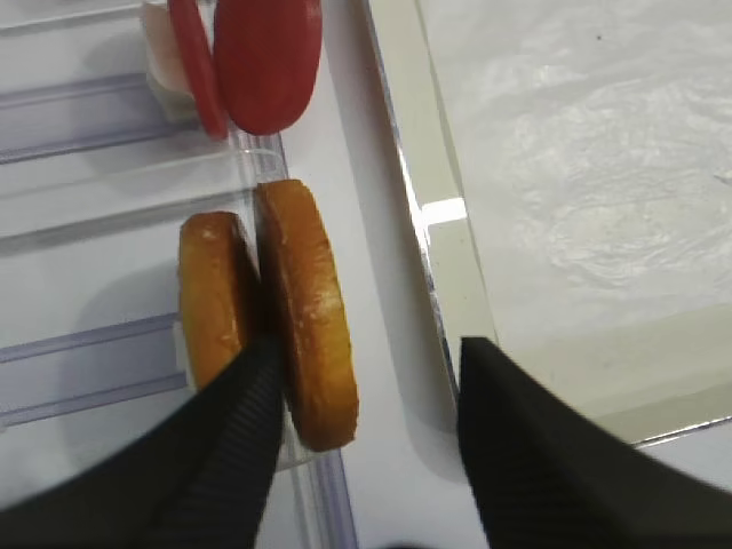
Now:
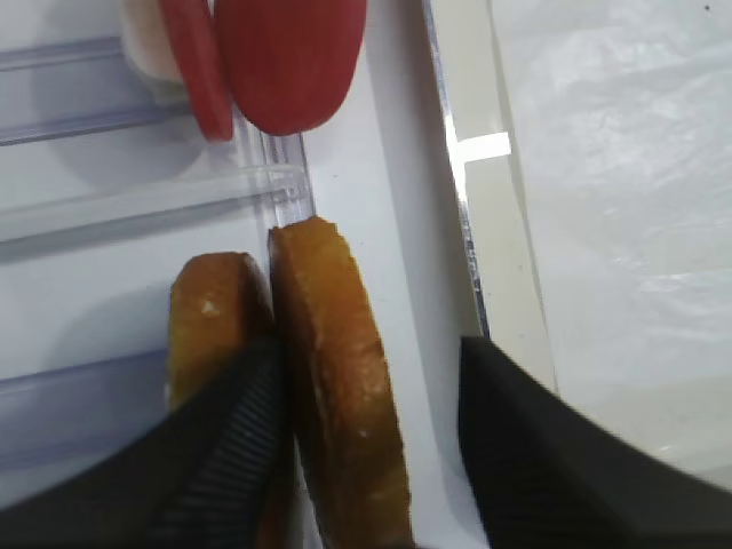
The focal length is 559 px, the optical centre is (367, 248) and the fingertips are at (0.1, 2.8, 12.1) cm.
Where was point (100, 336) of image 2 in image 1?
[116, 306]
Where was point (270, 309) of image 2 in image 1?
[255, 262]
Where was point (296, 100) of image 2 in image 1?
[273, 105]
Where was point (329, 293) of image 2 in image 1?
[294, 211]
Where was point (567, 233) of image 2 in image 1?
[499, 213]
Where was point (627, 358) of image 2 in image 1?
[554, 314]
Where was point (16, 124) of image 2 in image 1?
[56, 140]
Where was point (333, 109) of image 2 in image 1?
[301, 110]
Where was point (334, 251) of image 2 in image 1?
[298, 190]
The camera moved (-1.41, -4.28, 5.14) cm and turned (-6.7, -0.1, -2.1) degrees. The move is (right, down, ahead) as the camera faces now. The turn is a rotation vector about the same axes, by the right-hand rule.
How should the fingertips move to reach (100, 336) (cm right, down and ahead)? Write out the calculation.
Match in image 1: (116, 306)
Lens distortion: small
Without the rotation = (116, 306) rotated by (6.7, 0.1, 2.1) degrees = (117, 231)
Parallax in y = 231 - 336 = -105 px
Pixels from centre = 231 - 248 = -17 px
Depth = (focal length · move down - pixels from centre · move ahead) / parallax = (559 · (-4.28) - (-17) · 5.14) / (-105) = (-2392.52 - (-87.38)) / (-105) = -2305.14 / (-105) = 22.0 cm
Right of the camera = (x - centre x) · depth / focal length = (100 - 367) · 22.0 / 559 = -10.5 cm
Down from the camera = (y - centre y) · depth / focal length = (336 - 248) · 22.0 / 559 = 3.5 cm
Offset = (right, down, depth) - fingertips = (-10.5, 3.5, 22.0) - (0.1, 2.8, 12.1) = (-10.6, 0.7, 9.9) cm
If I closed now, would that point be between the fingertips? no
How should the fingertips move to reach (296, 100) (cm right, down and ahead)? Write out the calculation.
Match in image 1: (273, 105)
Lens distortion: small
Without the rotation = (273, 105) rotated by (6.7, 0.1, 2.1) degrees = (277, 29)
Parallax in y = 29 - 100 = -71 px
Pixels from centre = 29 - 248 = -219 px
Depth = (focal length · move down - pixels from centre · move ahead) / parallax = (559 · (-4.28) - (-219) · 5.14) / (-71) = (-2392.52 - (-1125.66)) / (-71) = -1266.86 / (-71) = 17.8 cm
Right of the camera = (x - centre x) · depth / focal length = (296 - 367) · 17.8 / 559 = -2.3 cm
Down from the camera = (y - centre y) · depth / focal length = (100 - 248) · 17.8 / 559 = -4.7 cm
Offset = (right, down, depth) - fingertips = (-2.3, -4.7, 17.8) - (0.1, 2.8, 12.1) = (-2.4, -7.5, 5.7) cm
If I closed now, would that point be between the fingertips? no
